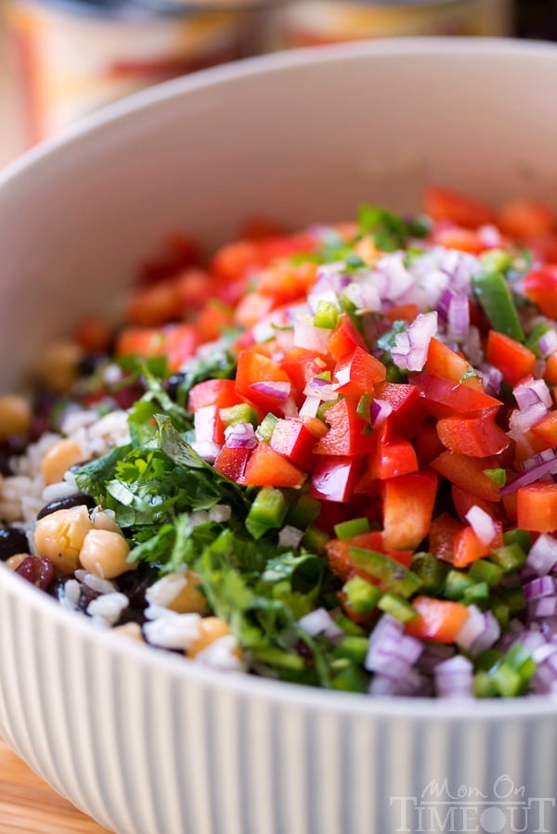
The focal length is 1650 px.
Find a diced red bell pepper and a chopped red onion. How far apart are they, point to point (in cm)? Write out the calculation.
Diced red bell pepper: at (451, 397), depth ~ 28.5 cm
Chopped red onion: at (415, 342), depth ~ 29.3 cm
Difference across the image ~ 1.1 cm
Depth difference = 29.3 - 28.5 = 0.8 cm
Straight-line distance = sqrt(difference across the image**2 + depth difference**2) = sqrt(1.1**2 + 0.8**2) = 1.4 cm
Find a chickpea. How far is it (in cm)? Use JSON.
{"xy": [63, 537], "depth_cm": 28.7}
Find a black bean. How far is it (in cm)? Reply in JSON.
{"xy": [67, 504], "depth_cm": 29.3}
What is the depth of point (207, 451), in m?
0.290
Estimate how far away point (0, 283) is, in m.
0.347
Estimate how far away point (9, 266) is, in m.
0.351
